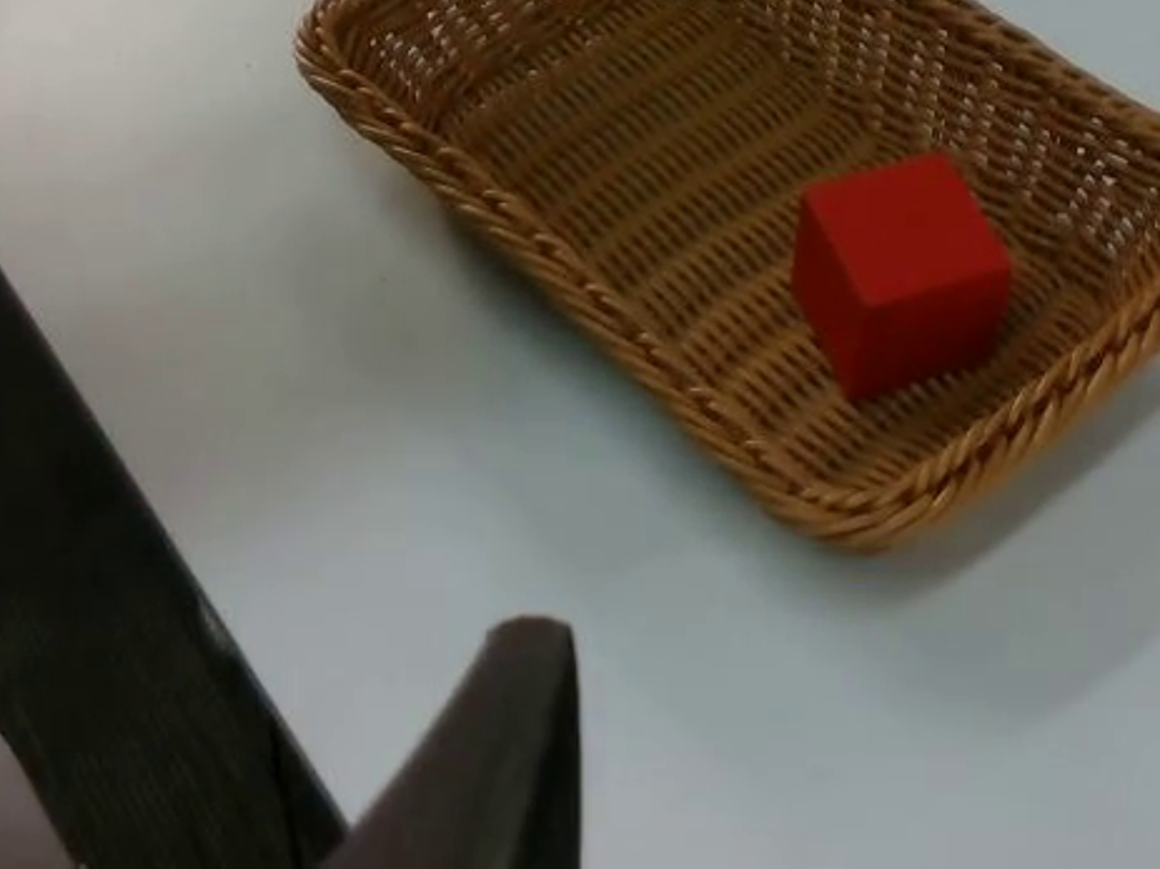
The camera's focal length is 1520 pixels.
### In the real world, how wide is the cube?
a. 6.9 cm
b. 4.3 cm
a.

